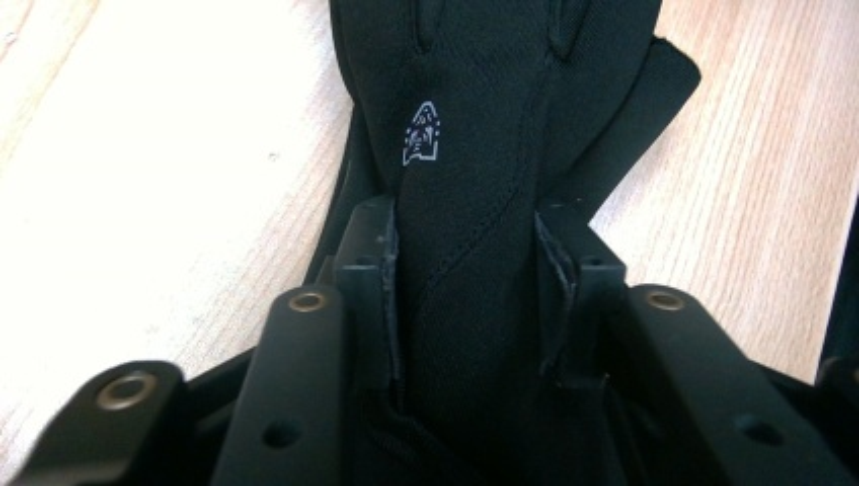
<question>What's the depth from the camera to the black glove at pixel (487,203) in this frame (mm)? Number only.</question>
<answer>87</answer>
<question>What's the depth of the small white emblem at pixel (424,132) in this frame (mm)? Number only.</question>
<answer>91</answer>
